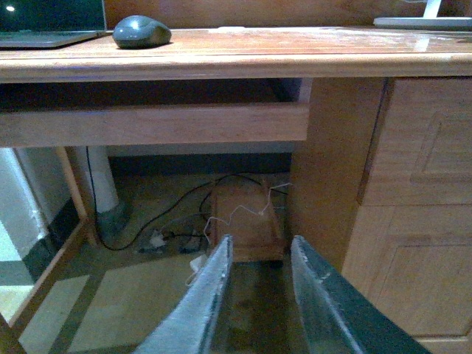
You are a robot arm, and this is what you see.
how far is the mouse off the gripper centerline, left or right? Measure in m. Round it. left: 0.15
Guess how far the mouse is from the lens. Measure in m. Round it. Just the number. 0.40
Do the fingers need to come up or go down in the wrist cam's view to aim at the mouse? up
